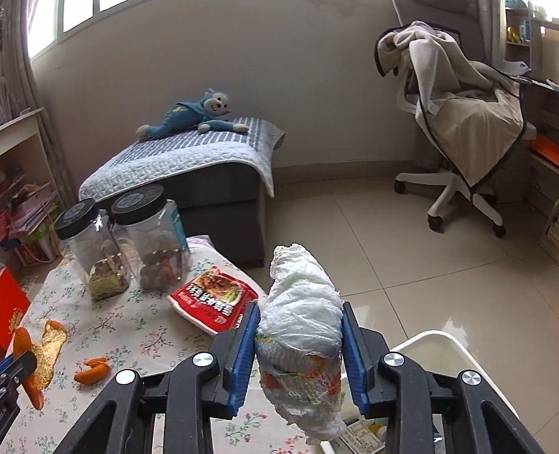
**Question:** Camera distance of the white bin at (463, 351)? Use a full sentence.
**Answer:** The white bin at (463, 351) has a depth from the camera of 25.4 cm.

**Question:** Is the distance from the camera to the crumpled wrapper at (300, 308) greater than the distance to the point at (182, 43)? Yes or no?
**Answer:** No

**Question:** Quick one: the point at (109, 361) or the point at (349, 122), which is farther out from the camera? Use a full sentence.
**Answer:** Checking the point at (349, 122) against the point at (109, 361), the farther from the camera turns out to be the point at (349, 122).

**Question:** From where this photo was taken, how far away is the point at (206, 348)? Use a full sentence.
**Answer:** The photo places the point at (206, 348) at a depth of 31.6 cm.

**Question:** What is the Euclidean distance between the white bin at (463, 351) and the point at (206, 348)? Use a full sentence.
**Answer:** The white bin at (463, 351) and the point at (206, 348) are 34.5 cm apart.

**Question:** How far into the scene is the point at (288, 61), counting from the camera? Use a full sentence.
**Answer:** In this image, the depth of the point at (288, 61) is roughly 100.2 cm.

